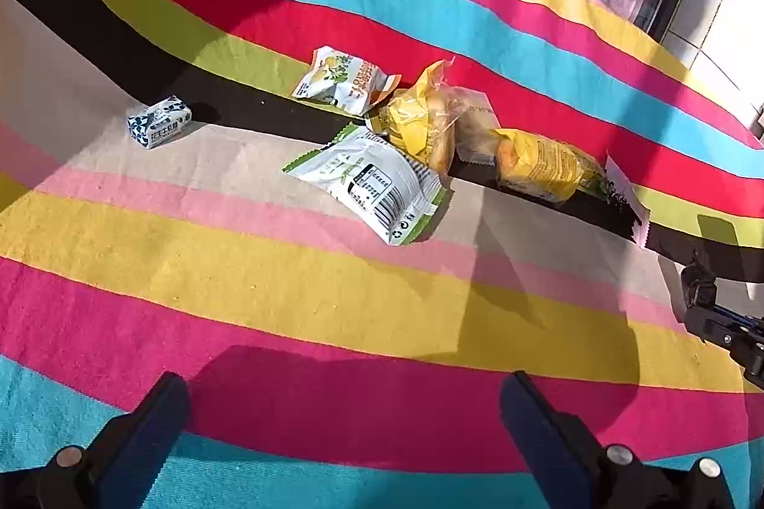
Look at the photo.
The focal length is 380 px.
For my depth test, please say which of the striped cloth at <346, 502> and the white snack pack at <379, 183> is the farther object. The white snack pack.
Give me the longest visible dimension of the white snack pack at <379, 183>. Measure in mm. About 67 millimetres.
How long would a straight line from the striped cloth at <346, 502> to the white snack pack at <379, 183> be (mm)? About 134 millimetres.
